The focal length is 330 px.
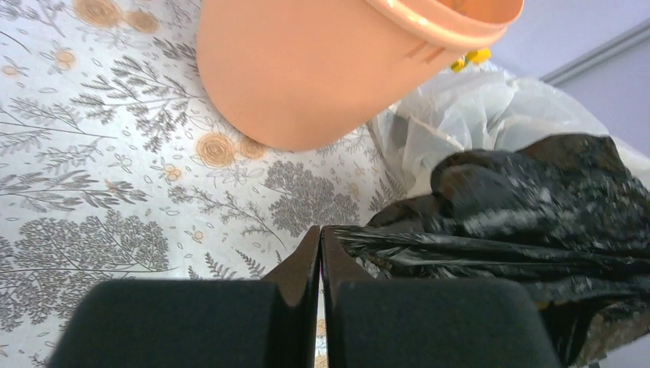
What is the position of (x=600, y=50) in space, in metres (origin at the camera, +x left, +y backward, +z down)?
(-0.612, -0.729, -0.305)

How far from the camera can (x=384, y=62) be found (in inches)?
8.76

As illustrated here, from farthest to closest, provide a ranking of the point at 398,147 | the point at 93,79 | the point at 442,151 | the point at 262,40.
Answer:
the point at 398,147, the point at 442,151, the point at 93,79, the point at 262,40

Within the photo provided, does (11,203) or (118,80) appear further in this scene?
(118,80)

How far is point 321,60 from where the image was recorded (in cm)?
23.1

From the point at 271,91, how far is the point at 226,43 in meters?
0.05

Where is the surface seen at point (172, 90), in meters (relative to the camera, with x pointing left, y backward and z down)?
(0.163, -0.346, -0.103)

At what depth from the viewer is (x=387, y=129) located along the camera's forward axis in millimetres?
469

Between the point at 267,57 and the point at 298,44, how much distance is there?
35 millimetres

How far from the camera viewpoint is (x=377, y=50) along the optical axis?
212 millimetres

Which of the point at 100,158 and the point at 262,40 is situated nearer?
the point at 262,40

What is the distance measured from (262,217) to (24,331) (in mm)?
204

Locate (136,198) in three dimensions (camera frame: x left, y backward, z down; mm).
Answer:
(173, -298, 10)

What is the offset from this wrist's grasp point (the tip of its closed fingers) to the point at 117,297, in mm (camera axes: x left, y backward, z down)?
(19, 116, -8)

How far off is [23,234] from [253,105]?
8.18 inches

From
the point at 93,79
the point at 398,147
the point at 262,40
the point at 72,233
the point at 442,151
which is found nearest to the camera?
the point at 262,40

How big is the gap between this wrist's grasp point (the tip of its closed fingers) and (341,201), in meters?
0.27

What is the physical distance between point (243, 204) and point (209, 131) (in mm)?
87

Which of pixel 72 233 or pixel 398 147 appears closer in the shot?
pixel 72 233

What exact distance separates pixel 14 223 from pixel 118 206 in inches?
2.70

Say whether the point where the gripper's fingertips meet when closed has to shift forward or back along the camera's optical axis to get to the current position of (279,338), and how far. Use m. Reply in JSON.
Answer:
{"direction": "back", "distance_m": 0.106}

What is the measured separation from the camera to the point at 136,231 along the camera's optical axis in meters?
0.29

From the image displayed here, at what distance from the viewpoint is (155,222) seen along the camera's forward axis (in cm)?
30.0

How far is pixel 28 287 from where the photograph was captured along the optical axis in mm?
244

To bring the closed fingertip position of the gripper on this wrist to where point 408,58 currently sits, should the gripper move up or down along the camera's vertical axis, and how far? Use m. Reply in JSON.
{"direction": "up", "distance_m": 0.105}

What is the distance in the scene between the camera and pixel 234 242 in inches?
13.06

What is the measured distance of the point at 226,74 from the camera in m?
0.29
